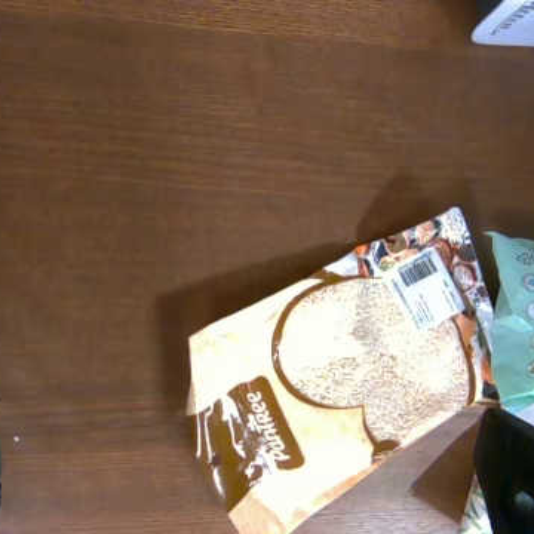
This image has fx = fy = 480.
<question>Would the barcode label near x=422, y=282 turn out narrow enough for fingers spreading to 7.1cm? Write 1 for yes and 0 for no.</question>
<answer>1</answer>
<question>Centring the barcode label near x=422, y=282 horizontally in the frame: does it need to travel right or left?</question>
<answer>left</answer>
